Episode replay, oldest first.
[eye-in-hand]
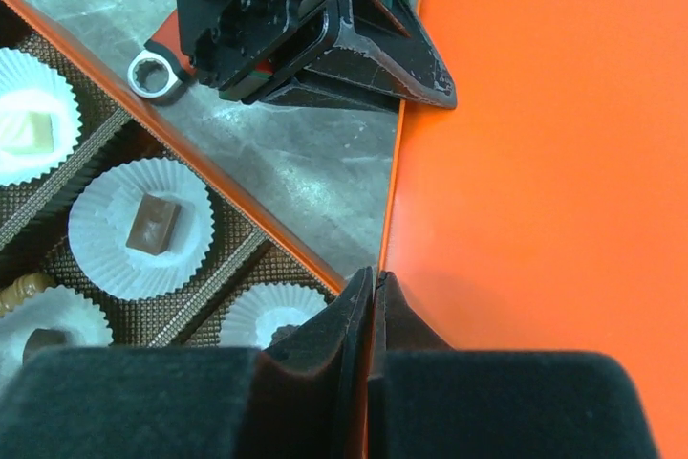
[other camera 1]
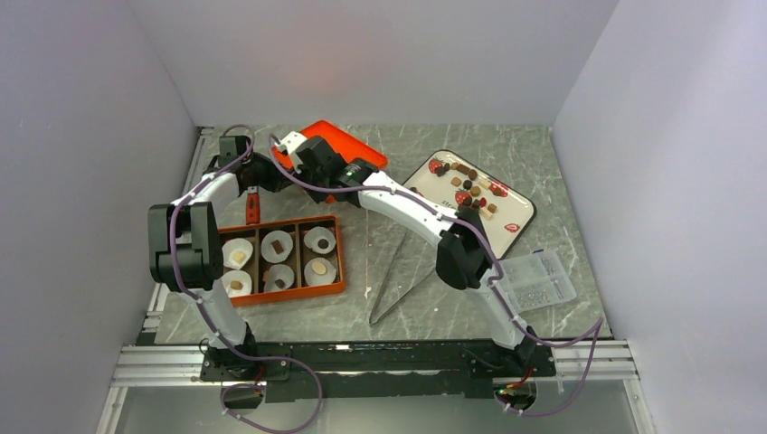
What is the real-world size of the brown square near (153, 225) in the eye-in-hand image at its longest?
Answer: 3.5 cm.
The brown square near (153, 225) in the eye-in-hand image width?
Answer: 2.4 cm.
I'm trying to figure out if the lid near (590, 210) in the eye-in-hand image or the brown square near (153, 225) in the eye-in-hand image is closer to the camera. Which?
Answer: The lid.
